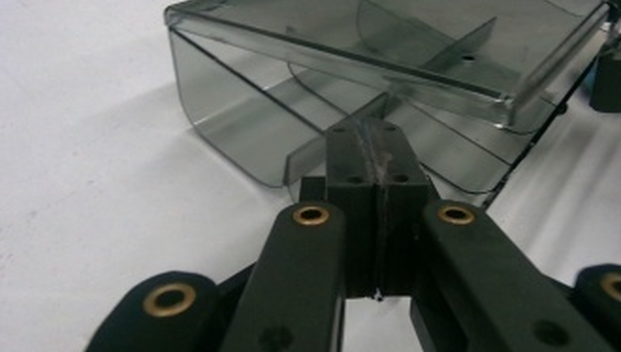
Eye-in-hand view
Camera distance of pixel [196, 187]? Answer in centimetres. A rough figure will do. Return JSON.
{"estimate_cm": 16}
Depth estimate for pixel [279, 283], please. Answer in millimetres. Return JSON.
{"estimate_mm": 62}
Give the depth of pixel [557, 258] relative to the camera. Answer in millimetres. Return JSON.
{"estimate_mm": 161}
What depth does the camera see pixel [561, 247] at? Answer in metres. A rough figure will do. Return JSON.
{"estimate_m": 0.17}
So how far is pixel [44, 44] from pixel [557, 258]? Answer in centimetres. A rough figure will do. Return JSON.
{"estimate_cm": 25}
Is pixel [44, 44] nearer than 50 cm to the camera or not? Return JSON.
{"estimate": true}
